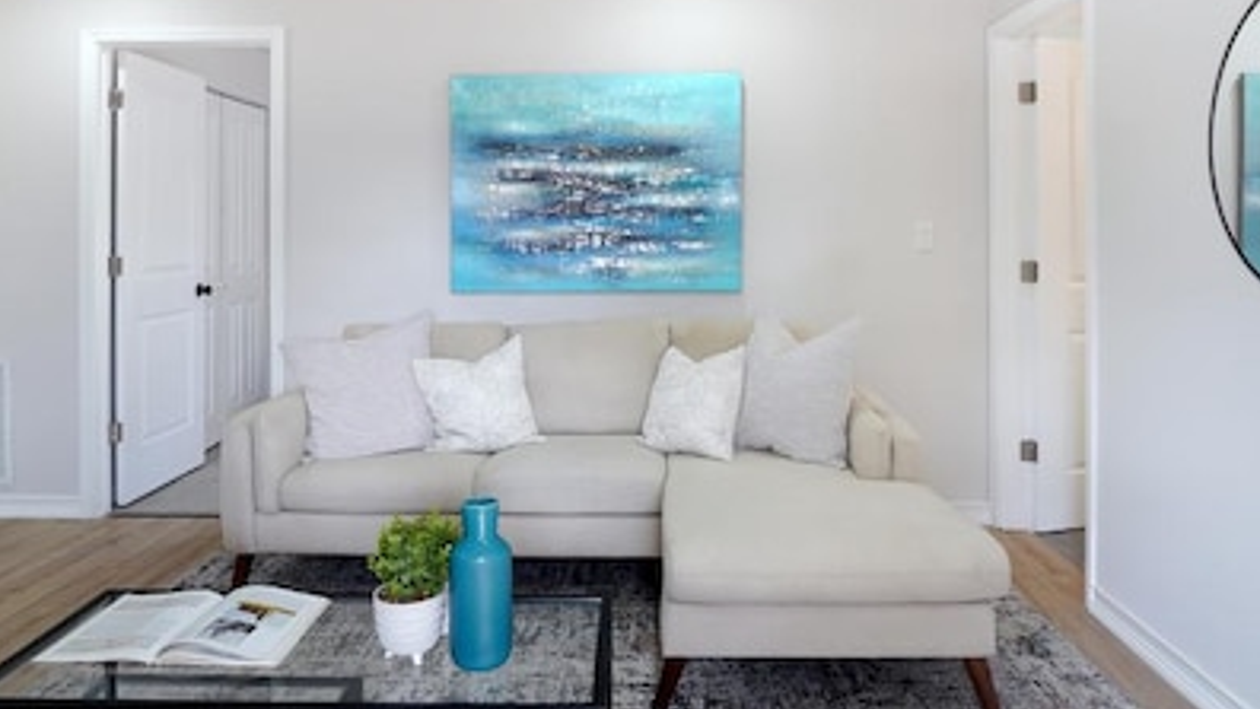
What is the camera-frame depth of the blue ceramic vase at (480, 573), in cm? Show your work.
Edges: (480, 496), (480, 672)
Real size across the view ≈ 34.0 cm
Size in the image = 672 − 496 = 176 px
Focal length ≈ 830 px
Depth = focal length × real size / size in the image = 830 × 34.0 / 176 = 160.3 cm
